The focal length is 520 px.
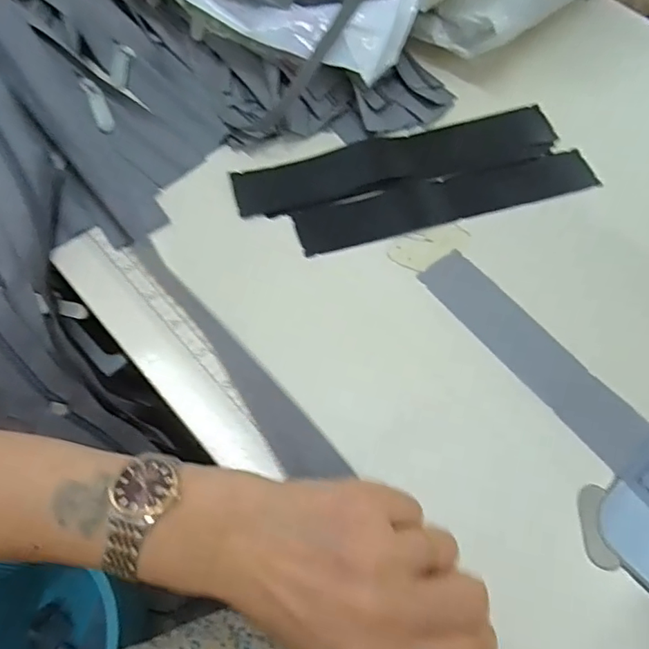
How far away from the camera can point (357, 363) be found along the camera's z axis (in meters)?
0.320

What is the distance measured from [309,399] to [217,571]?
0.118m

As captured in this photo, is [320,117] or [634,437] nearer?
[634,437]

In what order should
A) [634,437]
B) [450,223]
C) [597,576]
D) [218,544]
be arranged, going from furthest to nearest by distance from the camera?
[450,223]
[634,437]
[597,576]
[218,544]

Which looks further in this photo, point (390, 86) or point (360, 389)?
point (390, 86)

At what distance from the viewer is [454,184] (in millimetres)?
373

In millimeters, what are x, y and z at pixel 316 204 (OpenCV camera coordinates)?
(-6, -83, 359)

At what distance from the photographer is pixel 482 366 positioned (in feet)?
0.991

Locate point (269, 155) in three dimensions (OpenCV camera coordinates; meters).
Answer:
(-0.040, -0.122, 0.374)

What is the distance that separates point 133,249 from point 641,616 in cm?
34.9

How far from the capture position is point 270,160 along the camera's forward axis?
1.221 ft

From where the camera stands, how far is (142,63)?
400 mm

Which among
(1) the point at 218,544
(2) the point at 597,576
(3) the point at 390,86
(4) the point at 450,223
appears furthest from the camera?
(3) the point at 390,86

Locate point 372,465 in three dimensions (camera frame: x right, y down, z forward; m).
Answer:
(0.029, 0.083, 0.303)

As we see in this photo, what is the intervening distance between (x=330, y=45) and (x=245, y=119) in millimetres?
79

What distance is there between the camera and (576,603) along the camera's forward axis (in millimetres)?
253

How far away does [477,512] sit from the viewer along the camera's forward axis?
10.83 inches

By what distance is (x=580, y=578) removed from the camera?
0.259m

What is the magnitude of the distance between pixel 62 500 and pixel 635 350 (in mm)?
327

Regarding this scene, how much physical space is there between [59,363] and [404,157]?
11.03 inches

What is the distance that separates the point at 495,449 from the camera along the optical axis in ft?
0.923

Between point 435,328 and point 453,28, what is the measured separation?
0.245 m

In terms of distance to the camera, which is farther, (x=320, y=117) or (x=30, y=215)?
(x=320, y=117)
